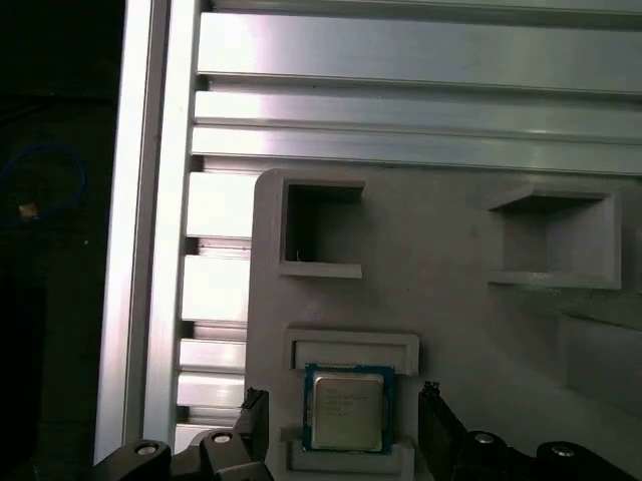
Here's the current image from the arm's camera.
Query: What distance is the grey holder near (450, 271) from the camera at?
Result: Close to 18.1 centimeters.
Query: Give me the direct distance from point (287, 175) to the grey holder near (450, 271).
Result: approx 8.8 centimeters
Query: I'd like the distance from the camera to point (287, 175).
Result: 14.7 centimeters, roughly.
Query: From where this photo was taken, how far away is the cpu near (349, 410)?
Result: About 16.4 centimeters.
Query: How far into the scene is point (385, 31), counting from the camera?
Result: Estimated at 19.2 centimeters.
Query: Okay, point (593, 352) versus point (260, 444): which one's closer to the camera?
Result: Going with point (260, 444).
